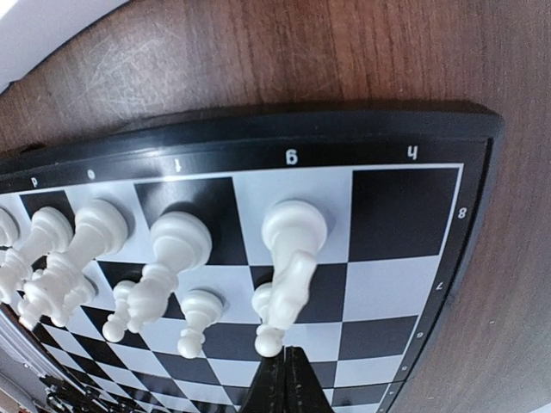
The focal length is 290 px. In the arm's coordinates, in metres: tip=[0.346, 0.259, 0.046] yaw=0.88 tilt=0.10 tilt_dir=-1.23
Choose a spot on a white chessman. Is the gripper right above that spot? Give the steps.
White chessman: pixel (182, 243)
Going straight down, the gripper lands at: (286, 323)
Gap right in the picture ≈ -0.028 m
Gap up in the picture ≈ 0.046 m
Picture right, in the arm's axes = (cos(yaw), sin(yaw)) = (cos(0.88), sin(0.88)) = (0.637, 0.771)
Picture up, in the arm's axes = (-sin(yaw), cos(yaw)) = (-0.771, 0.637)
Move = gap right × picture right + gap up × picture up = -0.028 × (0.637, 0.771) + 0.046 × (-0.771, 0.637) = (-0.053, 0.008) m
New position = tip + move = (0.346, 0.259) + (-0.053, 0.008) = (0.293, 0.267) m
Length of the move = √((-0.053)² + 0.008²) = 0.054 m
Lined up (within 0.02 m)? 0.054 ≥ 0.02, so no
